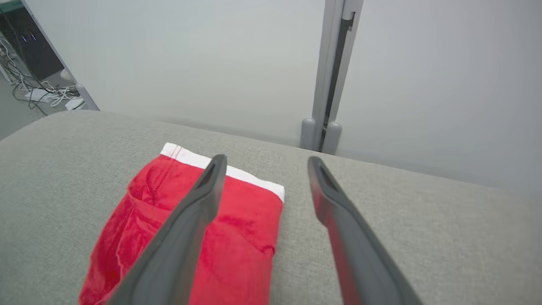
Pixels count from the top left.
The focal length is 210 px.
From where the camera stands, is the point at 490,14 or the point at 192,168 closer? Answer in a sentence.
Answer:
In the depth comparison of the point at 490,14 and the point at 192,168, the closer one is the point at 192,168.
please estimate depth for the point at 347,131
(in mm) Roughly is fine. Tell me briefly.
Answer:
The point at 347,131 sits 571mm from the camera.
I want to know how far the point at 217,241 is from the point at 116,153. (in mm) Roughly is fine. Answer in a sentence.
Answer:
Going straight from the point at 217,241 to the point at 116,153 covers 274mm.
